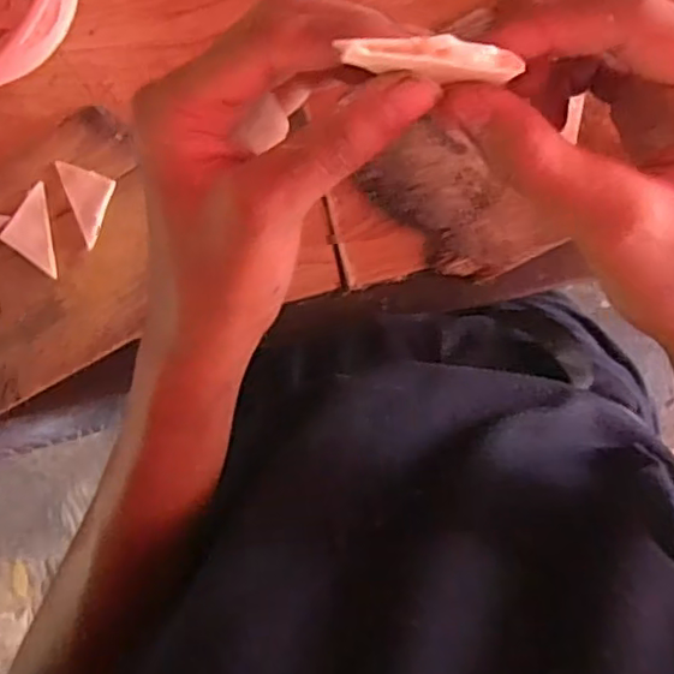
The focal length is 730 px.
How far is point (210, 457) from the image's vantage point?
0.291 meters

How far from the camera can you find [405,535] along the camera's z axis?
27.4 centimetres

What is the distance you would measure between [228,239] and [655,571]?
0.577 ft

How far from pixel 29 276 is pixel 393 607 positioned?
400 mm

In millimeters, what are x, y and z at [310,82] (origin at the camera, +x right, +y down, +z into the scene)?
(-10, -93, 258)

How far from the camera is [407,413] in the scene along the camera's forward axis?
1.124ft

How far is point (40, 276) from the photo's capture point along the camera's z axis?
526 millimetres

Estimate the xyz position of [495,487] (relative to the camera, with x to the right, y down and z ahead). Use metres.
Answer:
(0.064, 0.060, 0.310)

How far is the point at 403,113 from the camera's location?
0.198m

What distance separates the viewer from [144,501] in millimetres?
282

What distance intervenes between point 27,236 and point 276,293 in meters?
0.359

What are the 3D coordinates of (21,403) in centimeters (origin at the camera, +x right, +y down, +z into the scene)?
(-23.3, 4.7, 53.0)

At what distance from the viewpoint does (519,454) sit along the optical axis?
0.337 metres

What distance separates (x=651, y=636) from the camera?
221 mm

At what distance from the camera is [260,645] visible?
0.224 meters
